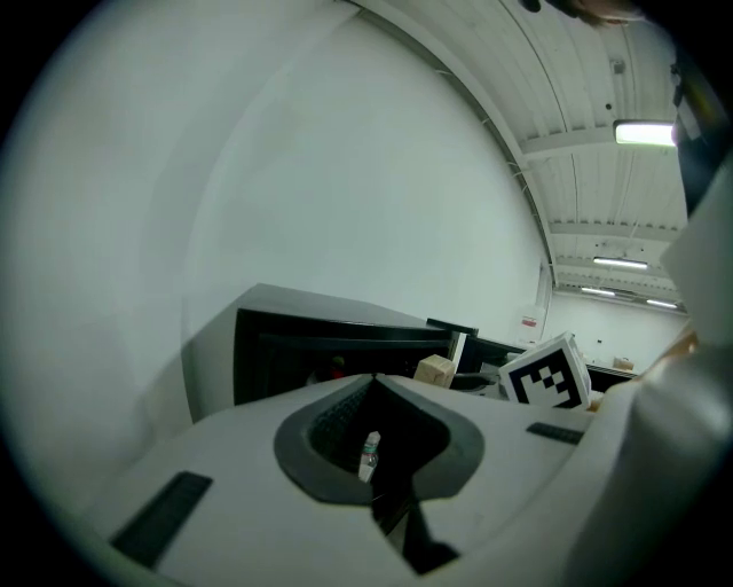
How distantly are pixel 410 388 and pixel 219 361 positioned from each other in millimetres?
551

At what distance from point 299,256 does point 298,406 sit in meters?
0.467

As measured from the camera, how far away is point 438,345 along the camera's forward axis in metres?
0.299

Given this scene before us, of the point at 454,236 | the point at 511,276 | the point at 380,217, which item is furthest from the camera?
the point at 511,276

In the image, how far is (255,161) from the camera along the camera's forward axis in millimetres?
356

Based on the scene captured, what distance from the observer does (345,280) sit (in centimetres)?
56.2

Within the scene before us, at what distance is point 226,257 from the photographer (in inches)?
14.31

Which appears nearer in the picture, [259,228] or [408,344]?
[408,344]

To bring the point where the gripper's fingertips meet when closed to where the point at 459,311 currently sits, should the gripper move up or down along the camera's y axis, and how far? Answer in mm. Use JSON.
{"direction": "down", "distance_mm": 70}

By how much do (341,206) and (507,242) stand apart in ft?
5.207

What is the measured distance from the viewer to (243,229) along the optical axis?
37.7cm

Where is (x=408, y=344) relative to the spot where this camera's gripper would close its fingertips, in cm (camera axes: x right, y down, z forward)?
(4.9, 2.8, 14.3)

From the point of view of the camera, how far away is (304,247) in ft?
1.561

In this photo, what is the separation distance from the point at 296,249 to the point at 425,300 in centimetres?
58.9

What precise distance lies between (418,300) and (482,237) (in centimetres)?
73.9

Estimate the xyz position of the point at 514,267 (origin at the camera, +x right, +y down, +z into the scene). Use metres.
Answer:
(1.496, -0.238, 1.487)

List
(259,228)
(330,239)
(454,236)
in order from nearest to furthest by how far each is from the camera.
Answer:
(259,228), (330,239), (454,236)

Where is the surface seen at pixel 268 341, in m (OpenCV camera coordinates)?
(-0.098, 0.048, 0.148)

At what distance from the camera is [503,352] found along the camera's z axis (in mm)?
256

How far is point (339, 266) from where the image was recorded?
54.5 centimetres

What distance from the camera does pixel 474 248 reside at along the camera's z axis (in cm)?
98.5

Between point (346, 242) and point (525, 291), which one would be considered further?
point (525, 291)

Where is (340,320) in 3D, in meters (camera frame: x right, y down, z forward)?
(-0.034, 0.034, 0.192)

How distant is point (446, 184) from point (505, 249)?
0.986 m

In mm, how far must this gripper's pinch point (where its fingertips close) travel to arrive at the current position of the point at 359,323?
98

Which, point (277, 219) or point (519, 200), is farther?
point (519, 200)

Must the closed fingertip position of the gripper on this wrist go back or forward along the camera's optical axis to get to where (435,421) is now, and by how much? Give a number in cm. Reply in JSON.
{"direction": "back", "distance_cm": 5.2}
